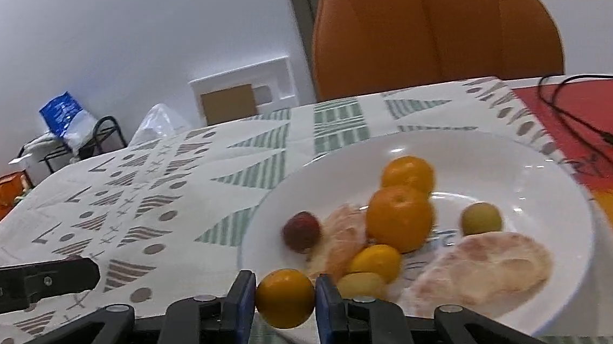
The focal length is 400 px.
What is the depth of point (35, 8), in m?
1.584
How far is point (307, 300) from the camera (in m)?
0.122
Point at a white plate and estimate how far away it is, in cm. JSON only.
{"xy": [538, 199], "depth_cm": 20.9}
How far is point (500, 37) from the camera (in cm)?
62.9
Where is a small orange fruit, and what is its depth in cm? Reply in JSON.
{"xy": [283, 294], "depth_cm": 12.1}
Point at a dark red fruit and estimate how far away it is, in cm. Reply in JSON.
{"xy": [302, 231], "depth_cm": 24.0}
